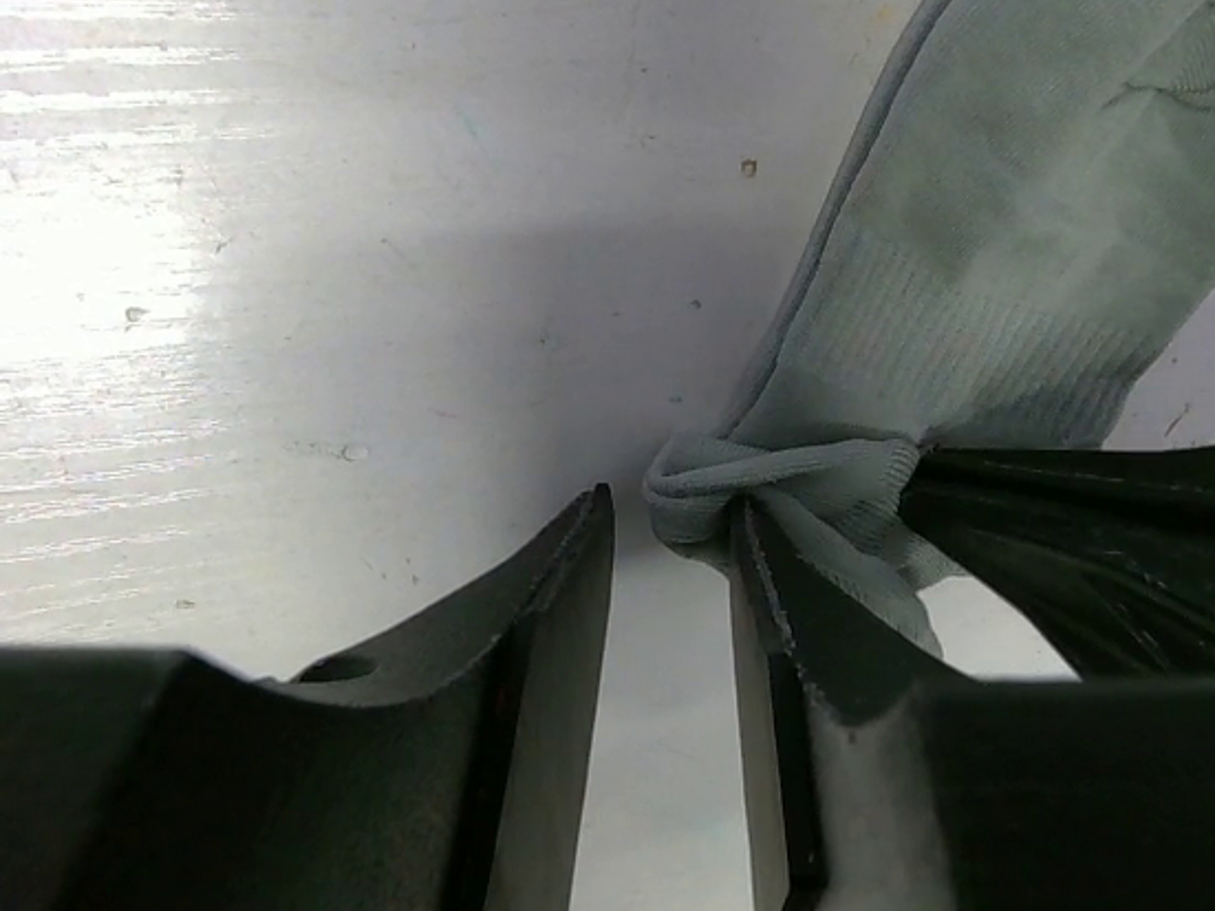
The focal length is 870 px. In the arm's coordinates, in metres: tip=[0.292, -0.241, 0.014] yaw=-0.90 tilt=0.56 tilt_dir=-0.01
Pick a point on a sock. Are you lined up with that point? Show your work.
Sock: pixel (1134, 60)
Spot straight below the gripper: (665, 506)
Error right in the image ≈ 0.078 m
Error up in the image ≈ 0.072 m
Image right, in the arm's axes = (cos(yaw), sin(yaw)) = (cos(-0.90), sin(-0.90)) = (0.622, -0.783)
Image up, in the arm's axes = (-sin(yaw), cos(yaw)) = (0.783, 0.622)
Move = error right × image right + error up × image up = 0.078 × (0.622, -0.783) + 0.072 × (0.783, 0.622) = (0.105, -0.016) m
Target = tip + move = (0.292, -0.241) + (0.105, -0.016) = (0.397, -0.257) m
Distance to move = √(0.105² + (-0.016)²) = 0.106 m
Lined up (within 0.02 m)? 0.106 ≥ 0.02, so no
